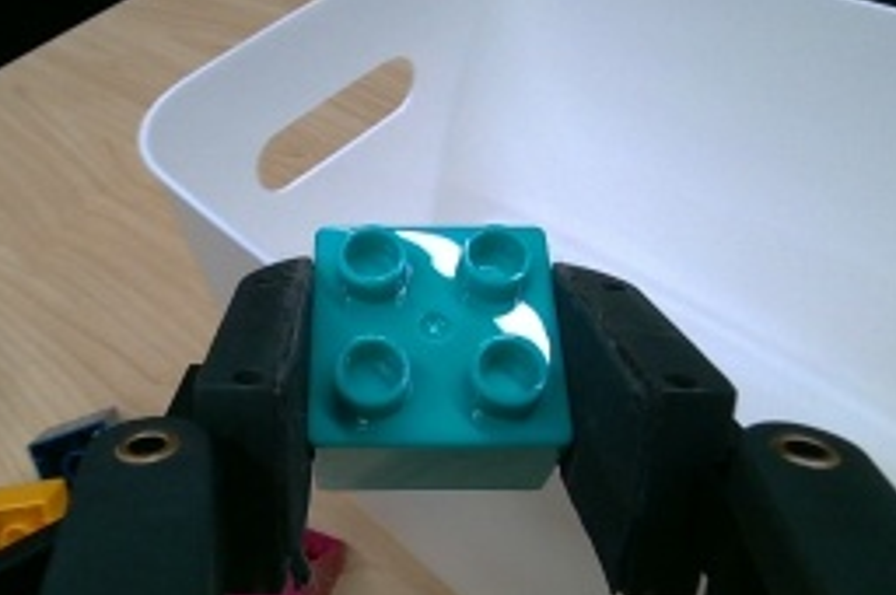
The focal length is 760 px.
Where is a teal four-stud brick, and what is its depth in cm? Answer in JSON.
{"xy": [432, 355], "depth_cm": 10.1}
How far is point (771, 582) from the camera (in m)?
0.06
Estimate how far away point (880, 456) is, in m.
0.28
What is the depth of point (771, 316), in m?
0.30
